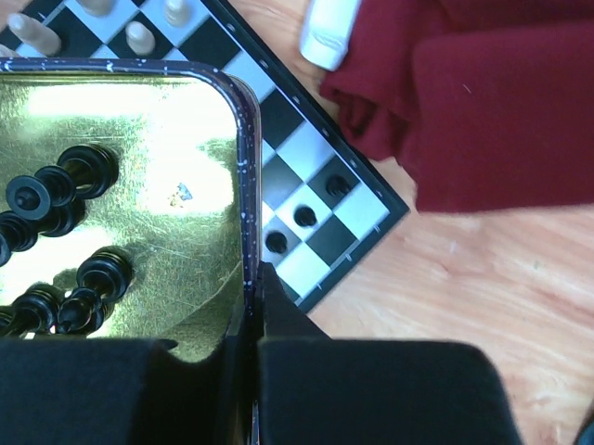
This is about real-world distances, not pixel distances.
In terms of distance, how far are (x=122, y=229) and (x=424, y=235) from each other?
0.880 ft

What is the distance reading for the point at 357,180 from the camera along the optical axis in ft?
1.00

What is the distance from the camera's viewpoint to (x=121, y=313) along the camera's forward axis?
155 mm

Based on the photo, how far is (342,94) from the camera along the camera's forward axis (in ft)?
0.94

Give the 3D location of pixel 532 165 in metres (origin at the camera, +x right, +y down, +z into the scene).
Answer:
(0.088, -0.021, 0.154)

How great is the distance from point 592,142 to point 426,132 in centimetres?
7.9

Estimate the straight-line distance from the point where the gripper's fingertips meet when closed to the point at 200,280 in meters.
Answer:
0.02

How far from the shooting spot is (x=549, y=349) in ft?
1.33

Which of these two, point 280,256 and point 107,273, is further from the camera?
point 280,256

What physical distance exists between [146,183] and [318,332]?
0.09 m

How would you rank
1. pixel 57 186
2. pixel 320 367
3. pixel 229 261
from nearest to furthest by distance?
pixel 320 367 < pixel 57 186 < pixel 229 261

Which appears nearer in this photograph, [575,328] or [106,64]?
[106,64]

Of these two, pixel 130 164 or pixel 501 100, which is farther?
pixel 501 100

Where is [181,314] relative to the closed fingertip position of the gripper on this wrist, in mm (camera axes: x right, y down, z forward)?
(-30, 18, 6)

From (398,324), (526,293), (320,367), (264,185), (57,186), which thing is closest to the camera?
(320,367)

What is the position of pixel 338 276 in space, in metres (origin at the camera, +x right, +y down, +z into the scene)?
(0.032, 0.043, 0.318)

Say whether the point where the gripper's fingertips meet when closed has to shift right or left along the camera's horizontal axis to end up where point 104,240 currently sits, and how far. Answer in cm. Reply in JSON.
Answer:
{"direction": "left", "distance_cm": 5.7}

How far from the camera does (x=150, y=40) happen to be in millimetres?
247

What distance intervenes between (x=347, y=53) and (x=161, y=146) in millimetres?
189

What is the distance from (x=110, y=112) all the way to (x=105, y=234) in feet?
0.15

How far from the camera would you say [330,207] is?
30.5cm

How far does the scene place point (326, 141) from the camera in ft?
0.97

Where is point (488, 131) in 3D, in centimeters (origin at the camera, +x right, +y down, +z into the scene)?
(8.0, -3.9, 17.2)

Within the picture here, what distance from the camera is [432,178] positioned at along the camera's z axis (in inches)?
7.74

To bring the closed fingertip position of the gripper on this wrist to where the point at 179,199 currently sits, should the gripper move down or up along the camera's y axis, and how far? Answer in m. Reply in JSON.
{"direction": "up", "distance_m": 0.027}

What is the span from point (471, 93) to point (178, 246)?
0.462ft

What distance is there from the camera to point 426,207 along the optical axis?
199 mm
